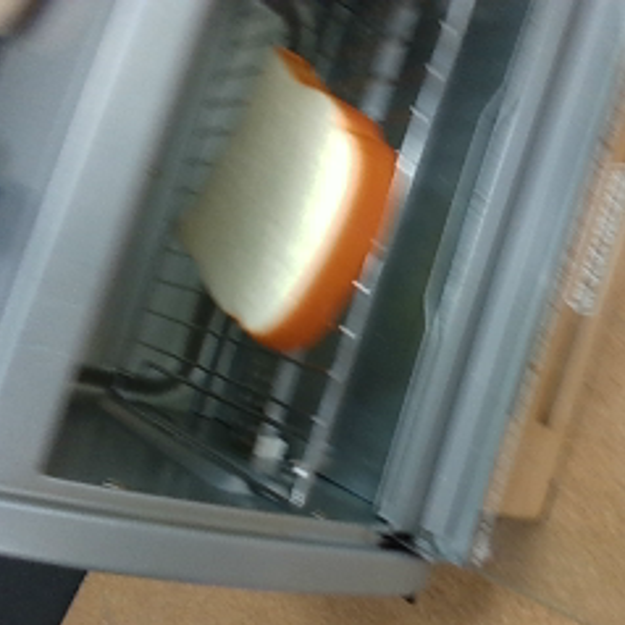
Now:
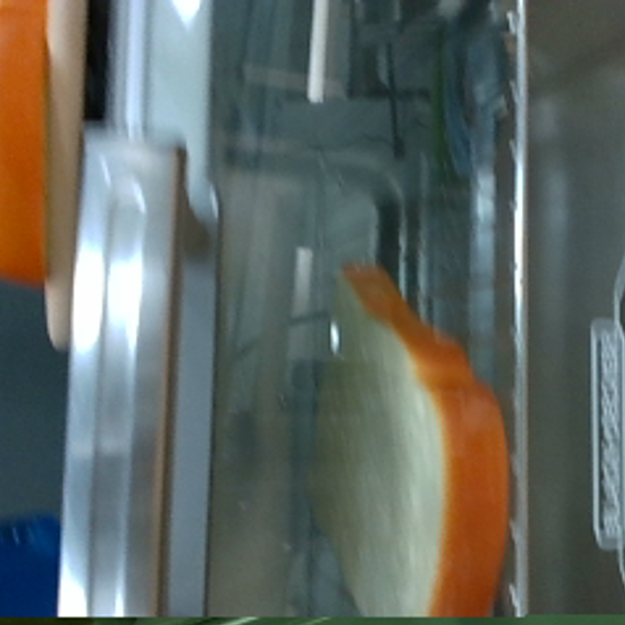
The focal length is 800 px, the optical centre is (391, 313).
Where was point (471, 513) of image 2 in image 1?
[357, 223]
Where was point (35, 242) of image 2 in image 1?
out of view
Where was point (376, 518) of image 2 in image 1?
[263, 234]
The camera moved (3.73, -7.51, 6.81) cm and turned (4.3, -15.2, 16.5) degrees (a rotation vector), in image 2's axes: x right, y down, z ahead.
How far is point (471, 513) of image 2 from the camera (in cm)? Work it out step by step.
Same point in image 1: (357, 223)
Lens distortion: small
With the camera's turn undone = (357, 223) rotated by (-4.3, 15.2, -16.5) degrees = (553, 264)
Disparity in y = 264 - 513 = -249 px
Pixels from centre = 264 - 313 = -49 px
Depth = (focal length * move down - pixels from centre * move ahead) / disparity = (800 * (-7.51) - (-49) * 6.81) / (-249) = (-6008 - (-333.69)) / (-249) = -5674.31 / (-249) = 22.8 cm
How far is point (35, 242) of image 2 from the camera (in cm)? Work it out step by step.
Same point in image 1: out of view, so can't triangulate
Depth by eye ≈ 27.7 cm
